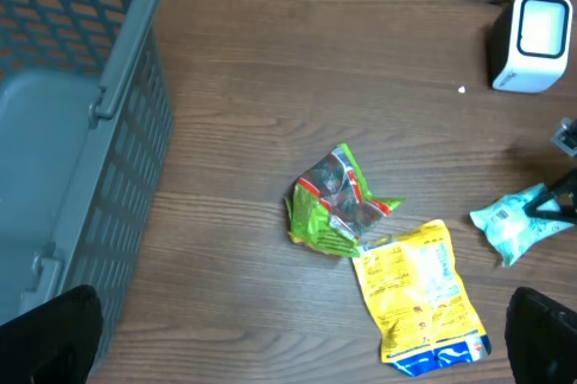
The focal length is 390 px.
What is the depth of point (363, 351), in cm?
47.5
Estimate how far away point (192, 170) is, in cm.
52.1
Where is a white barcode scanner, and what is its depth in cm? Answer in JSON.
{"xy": [530, 36], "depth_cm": 54.6}
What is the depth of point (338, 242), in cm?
46.6
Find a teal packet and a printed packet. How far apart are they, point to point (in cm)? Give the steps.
Teal packet: pixel (514, 230), depth ≈ 49.6 cm
Printed packet: pixel (422, 311), depth ≈ 47.8 cm
Gap across the image ≈ 15.9 cm
Depth gap = 49.6 - 47.8 = 1.8 cm
Straight-line distance = √(gap across the image² + depth gap²) = √(15.9² + 1.8²) = 16.0 cm
